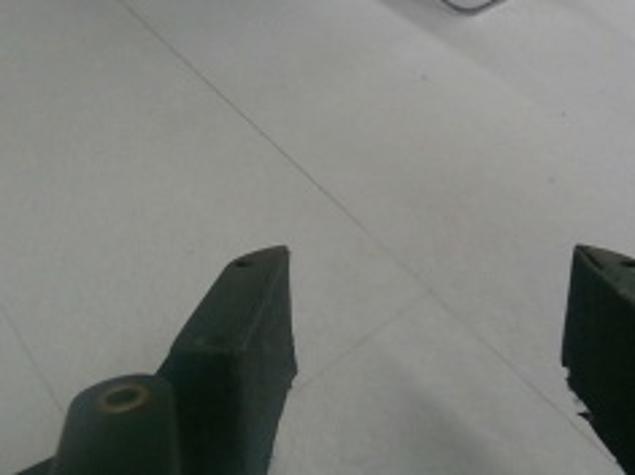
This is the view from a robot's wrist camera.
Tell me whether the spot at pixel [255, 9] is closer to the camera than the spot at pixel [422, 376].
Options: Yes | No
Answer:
No
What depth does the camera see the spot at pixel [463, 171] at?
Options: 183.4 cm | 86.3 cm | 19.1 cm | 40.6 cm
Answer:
19.1 cm
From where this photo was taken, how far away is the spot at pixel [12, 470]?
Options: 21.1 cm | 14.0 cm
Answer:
14.0 cm
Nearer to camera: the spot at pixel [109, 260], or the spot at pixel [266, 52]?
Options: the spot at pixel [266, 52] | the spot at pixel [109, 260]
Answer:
the spot at pixel [109, 260]
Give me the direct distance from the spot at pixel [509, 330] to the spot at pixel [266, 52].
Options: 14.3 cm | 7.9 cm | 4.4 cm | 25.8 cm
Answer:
14.3 cm
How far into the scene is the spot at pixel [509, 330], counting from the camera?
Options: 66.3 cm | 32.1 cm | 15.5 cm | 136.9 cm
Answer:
15.5 cm
